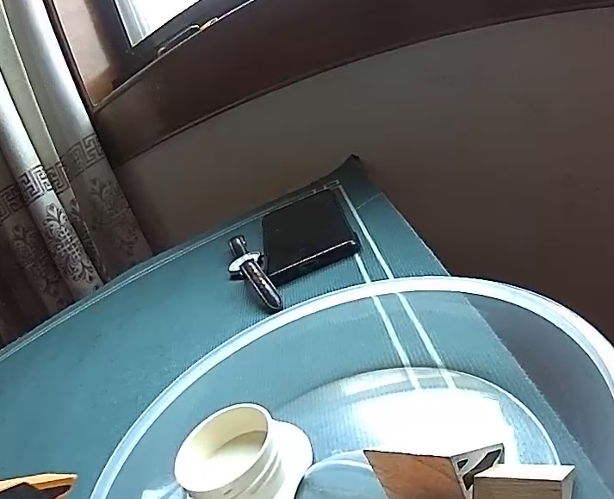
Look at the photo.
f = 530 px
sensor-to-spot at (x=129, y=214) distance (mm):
859
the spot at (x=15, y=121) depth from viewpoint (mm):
762
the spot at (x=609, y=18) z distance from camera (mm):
369
